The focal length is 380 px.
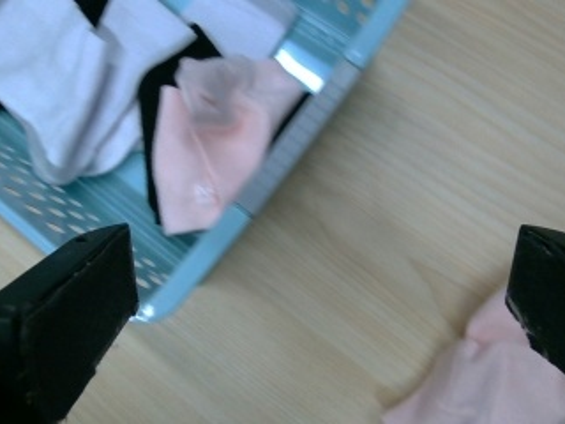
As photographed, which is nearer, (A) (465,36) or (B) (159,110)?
(B) (159,110)

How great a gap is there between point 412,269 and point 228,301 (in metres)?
0.114

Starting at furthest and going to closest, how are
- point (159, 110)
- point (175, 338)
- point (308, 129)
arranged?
1. point (175, 338)
2. point (159, 110)
3. point (308, 129)

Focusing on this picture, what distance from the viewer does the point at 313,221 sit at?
0.240 metres

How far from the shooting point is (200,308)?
23.9 cm

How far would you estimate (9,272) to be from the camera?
25.4 centimetres

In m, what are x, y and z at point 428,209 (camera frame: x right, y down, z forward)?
(0.090, -0.002, 0.235)

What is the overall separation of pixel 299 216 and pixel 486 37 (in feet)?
0.551

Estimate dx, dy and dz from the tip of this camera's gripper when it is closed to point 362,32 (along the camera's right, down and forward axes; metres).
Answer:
(0.025, -0.087, 0.055)

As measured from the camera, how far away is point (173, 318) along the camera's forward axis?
0.240 metres

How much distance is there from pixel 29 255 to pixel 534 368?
321mm

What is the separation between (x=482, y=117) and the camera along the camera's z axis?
239 millimetres

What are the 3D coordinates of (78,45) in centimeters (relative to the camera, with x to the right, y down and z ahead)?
(-12.5, -10.3, 23.5)

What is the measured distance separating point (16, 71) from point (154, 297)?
0.668 ft

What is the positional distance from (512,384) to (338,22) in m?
0.243

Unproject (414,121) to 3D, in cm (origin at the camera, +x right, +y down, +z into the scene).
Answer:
(8.4, -5.8, 24.3)

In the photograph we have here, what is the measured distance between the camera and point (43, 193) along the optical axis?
0.212 meters

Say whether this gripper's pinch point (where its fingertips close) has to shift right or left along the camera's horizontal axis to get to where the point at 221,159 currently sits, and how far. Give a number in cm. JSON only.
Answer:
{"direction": "left", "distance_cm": 4.4}

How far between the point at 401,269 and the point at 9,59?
0.295 m

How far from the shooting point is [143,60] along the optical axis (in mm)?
234

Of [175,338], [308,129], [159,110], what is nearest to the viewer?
[308,129]

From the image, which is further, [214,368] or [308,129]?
[214,368]

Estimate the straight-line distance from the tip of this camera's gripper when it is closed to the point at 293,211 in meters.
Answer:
0.130

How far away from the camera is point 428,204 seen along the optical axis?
9.25 inches

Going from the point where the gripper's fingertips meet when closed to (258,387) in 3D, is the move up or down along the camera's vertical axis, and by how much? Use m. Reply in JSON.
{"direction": "down", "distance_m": 0.097}

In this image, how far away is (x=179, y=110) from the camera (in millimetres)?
212

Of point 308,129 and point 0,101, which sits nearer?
point 308,129
